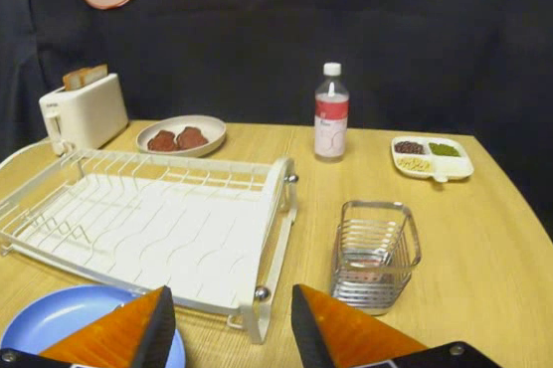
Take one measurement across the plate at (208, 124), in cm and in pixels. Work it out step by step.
Actual span ≈ 19.2 cm
Edge pixels: (137, 136), (224, 136)
Apparent span = 224 − 137 = 87 px
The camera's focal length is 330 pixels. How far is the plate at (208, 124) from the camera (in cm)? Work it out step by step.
Depth = focal length × actual span / apparent span = 330 × 19.2 / 87 = 72.8 cm
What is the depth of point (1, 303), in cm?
28.8
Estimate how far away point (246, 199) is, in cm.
46.2
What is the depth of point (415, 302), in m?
0.260
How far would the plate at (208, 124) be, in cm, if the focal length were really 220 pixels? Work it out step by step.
Depth = focal length × actual span / apparent span = 220 × 19.2 / 87 = 48.6 cm
